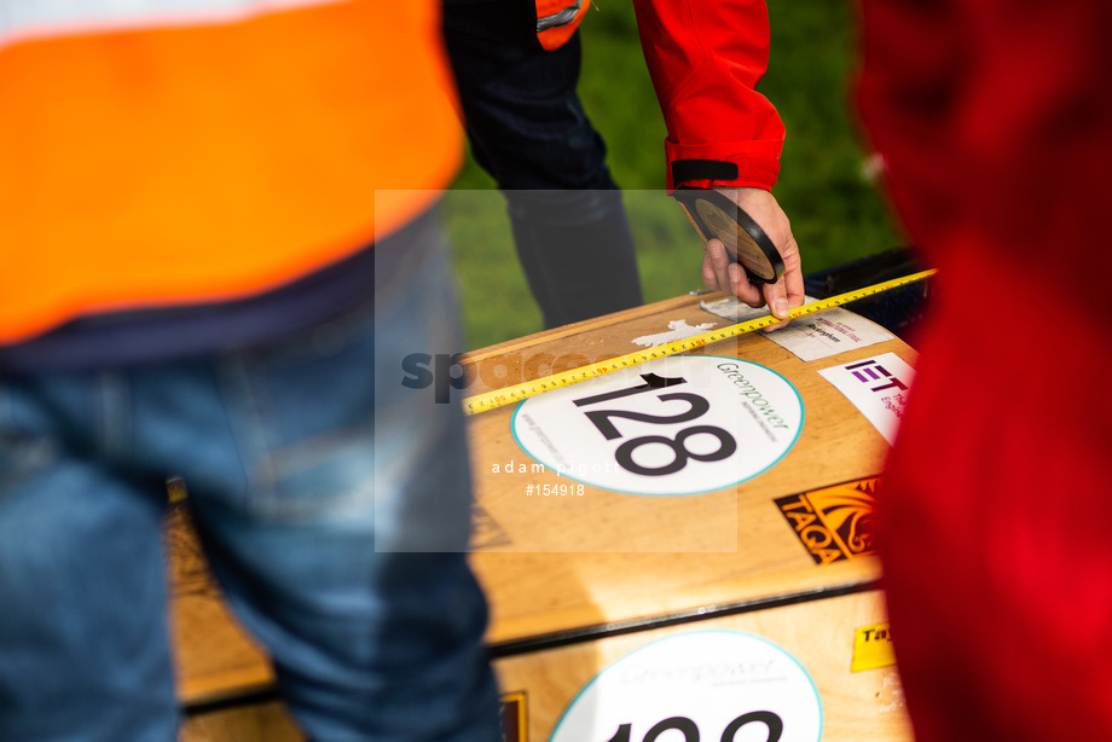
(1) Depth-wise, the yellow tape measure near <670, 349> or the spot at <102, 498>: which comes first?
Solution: spot at <102, 498>
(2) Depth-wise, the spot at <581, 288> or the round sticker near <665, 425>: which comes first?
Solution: round sticker near <665, 425>
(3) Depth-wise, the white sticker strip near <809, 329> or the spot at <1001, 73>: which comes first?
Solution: spot at <1001, 73>
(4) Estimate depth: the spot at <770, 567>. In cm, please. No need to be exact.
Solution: 97
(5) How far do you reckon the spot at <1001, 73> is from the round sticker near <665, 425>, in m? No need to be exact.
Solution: 0.55
